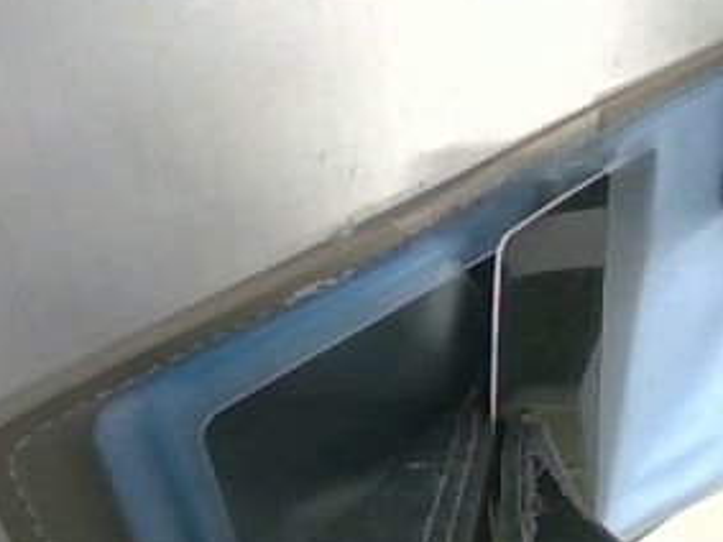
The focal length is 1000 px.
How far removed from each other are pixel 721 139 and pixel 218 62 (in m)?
0.104

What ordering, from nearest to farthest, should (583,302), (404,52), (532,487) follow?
(532,487), (404,52), (583,302)

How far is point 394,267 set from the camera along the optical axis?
5.29 inches

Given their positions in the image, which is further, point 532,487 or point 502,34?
point 502,34

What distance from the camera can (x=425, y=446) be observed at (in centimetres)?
12.6

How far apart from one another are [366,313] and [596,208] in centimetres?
4.9

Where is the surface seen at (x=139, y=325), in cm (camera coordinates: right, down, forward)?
(-2.5, 0.6, 12.0)

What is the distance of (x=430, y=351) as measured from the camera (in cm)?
14.0

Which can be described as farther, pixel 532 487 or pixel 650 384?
pixel 650 384

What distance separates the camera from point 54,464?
0.383ft

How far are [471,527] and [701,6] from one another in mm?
105

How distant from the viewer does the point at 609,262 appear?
6.56 inches

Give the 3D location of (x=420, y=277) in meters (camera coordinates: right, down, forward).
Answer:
(0.008, 0.001, 0.136)

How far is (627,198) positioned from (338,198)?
0.058 m

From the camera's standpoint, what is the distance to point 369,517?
3.99 inches

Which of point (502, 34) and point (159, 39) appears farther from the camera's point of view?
point (502, 34)

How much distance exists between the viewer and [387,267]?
0.134 metres

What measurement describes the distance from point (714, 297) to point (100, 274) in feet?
0.421

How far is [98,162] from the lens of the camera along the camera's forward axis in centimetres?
11.0

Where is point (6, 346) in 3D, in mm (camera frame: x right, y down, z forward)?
(-36, 8, 111)

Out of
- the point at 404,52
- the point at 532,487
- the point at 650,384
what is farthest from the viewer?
the point at 650,384

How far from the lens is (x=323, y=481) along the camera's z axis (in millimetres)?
135
